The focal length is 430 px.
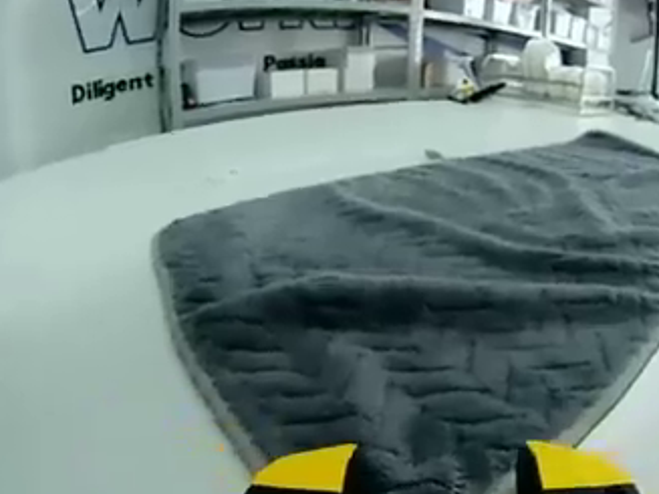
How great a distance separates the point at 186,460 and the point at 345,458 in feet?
0.254

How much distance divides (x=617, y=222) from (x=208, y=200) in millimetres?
385

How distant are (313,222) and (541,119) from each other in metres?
0.889

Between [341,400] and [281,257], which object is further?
[281,257]

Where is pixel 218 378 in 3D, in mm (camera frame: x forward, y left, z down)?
(177, 50, 55)

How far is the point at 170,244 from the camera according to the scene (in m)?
0.316

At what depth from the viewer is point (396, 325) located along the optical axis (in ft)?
0.655

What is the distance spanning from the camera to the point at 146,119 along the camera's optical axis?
95.07 inches

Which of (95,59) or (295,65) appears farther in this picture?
(295,65)

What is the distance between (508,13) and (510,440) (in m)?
3.659

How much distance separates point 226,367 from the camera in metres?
0.182

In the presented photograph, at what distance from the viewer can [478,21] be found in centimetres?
274.9

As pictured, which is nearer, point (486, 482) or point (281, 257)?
point (486, 482)

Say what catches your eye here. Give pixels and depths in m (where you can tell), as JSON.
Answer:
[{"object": "grey towel", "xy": [430, 285], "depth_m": 0.222}, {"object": "white table", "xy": [7, 386]}]

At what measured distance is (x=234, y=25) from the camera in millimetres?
2493

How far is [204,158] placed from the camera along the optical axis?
653 mm

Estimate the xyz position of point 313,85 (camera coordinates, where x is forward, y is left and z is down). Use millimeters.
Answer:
(2557, 137, -1001)

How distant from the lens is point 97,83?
2171 millimetres
